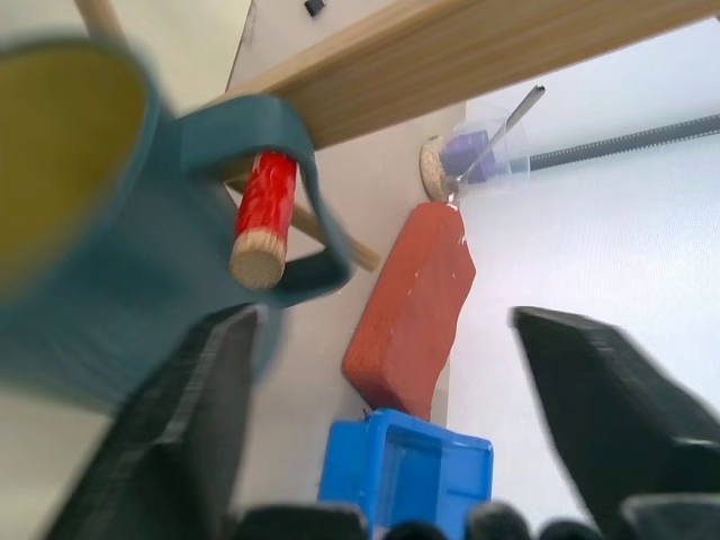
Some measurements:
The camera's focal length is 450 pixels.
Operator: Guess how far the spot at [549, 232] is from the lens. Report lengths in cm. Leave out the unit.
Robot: 73.0
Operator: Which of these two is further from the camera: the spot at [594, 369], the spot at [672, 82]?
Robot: spot at [672, 82]
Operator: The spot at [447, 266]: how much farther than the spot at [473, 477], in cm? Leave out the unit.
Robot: 7.6
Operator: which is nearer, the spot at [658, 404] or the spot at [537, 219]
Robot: spot at [658, 404]
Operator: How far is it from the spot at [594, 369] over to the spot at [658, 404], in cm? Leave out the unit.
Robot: 1.1
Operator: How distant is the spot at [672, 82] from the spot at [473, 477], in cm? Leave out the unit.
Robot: 68.9
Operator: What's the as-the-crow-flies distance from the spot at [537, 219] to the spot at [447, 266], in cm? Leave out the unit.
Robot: 31.9
